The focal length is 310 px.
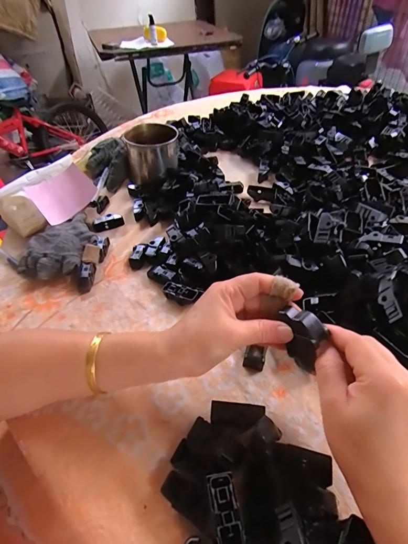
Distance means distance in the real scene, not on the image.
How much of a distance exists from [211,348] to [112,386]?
9.9 centimetres

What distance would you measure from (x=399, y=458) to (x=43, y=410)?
302 mm

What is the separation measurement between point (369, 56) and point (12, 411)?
2080 millimetres

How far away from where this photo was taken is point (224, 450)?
26.7cm

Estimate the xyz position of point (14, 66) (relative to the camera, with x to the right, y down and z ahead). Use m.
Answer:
(-1.296, -1.407, 2.131)

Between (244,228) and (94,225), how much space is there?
242 mm

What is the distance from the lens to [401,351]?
0.297m

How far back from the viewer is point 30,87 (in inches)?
81.83

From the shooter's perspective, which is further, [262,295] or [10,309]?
[10,309]

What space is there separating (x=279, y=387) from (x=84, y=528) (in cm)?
20.3

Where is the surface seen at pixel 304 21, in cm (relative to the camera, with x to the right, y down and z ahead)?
(73.0, -182.4, 226.1)

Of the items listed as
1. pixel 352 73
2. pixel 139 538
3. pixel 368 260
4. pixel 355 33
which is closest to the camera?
pixel 139 538

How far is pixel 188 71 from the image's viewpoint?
238.2 cm

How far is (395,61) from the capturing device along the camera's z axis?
81.29 inches

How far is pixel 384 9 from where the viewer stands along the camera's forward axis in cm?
200.1

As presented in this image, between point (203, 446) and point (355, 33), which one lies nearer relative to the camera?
point (203, 446)

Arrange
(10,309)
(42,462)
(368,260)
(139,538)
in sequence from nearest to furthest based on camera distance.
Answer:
(139,538) < (42,462) < (368,260) < (10,309)

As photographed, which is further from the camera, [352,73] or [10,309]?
[352,73]

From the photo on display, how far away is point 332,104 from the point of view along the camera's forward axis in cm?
70.3

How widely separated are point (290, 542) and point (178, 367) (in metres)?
0.139

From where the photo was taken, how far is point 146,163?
0.558 meters

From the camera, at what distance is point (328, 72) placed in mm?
1855

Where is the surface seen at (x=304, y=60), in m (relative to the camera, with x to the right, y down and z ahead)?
(0.665, -1.405, 2.060)
